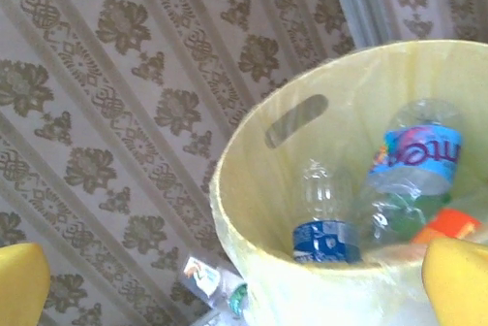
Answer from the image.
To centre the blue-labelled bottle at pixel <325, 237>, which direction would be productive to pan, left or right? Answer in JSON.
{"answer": "right"}

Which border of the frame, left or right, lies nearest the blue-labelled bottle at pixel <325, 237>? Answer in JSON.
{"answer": "right"}

